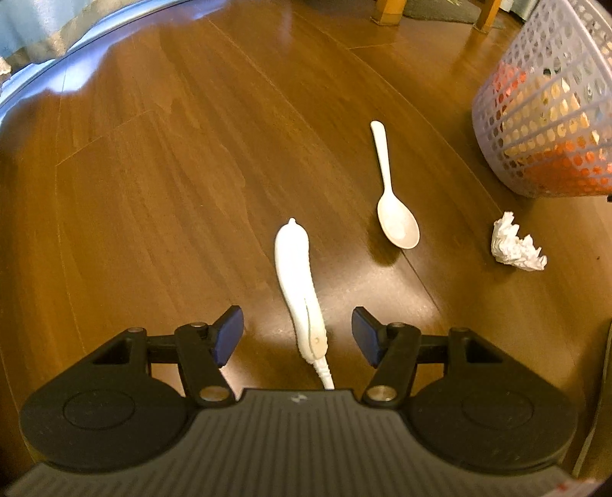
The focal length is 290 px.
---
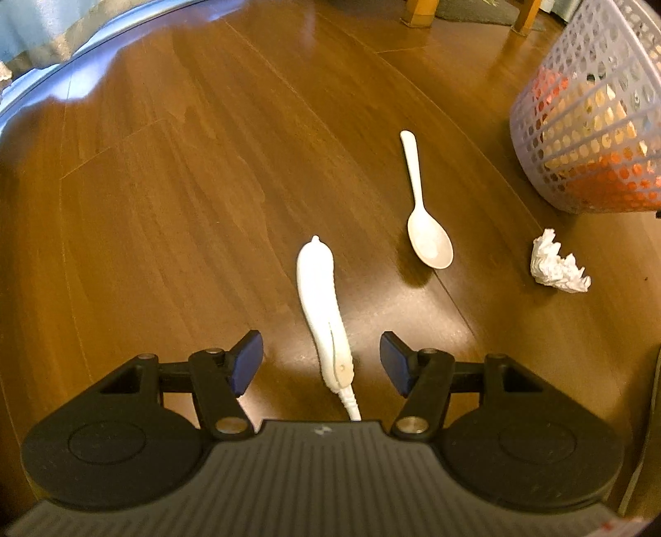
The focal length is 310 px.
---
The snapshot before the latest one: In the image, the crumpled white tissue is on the right.
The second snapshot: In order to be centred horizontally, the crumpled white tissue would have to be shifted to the left.
